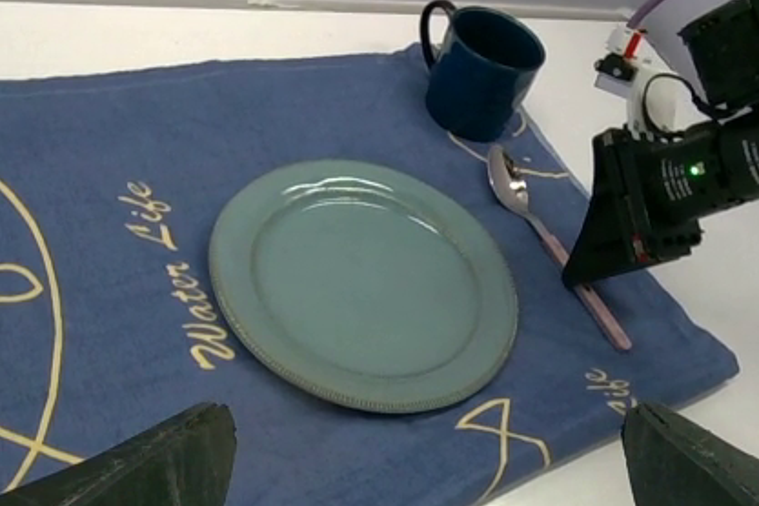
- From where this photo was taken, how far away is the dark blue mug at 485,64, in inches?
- 23.3 in
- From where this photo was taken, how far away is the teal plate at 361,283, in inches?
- 19.8 in
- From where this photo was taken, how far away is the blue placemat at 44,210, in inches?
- 17.5 in
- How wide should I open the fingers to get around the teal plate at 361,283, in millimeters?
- 220 mm
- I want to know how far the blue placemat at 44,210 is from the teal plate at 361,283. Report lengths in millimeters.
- 205 mm
